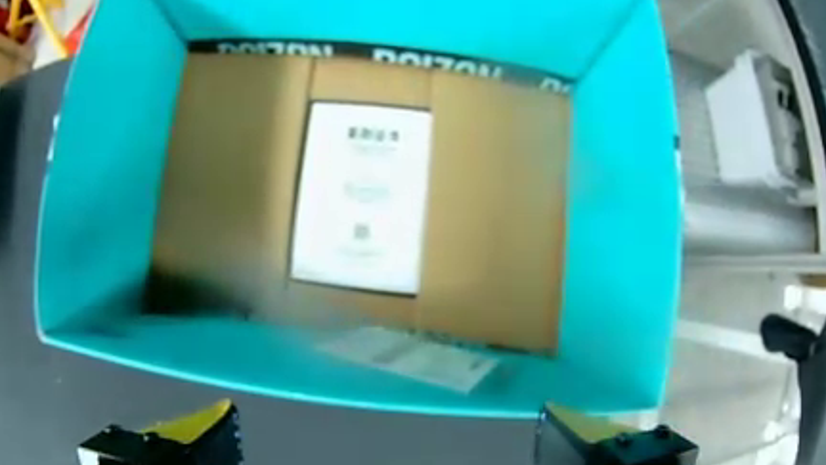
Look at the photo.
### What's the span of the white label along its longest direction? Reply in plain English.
Lengthwise, the white label comes in at around 0.163 m.

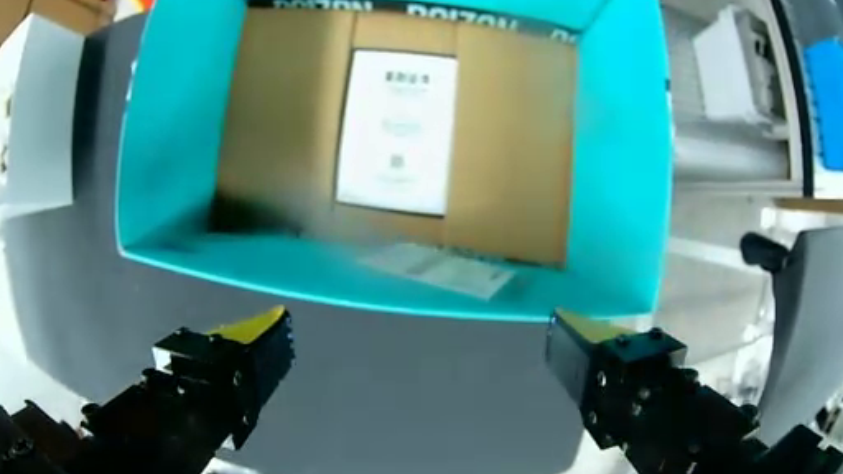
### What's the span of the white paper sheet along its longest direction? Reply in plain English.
Lengthwise, the white paper sheet comes in at around 0.164 m.

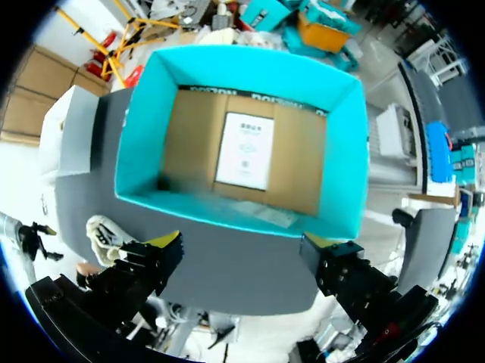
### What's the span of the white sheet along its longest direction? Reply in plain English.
Lengthwise, the white sheet comes in at around 0.164 m.

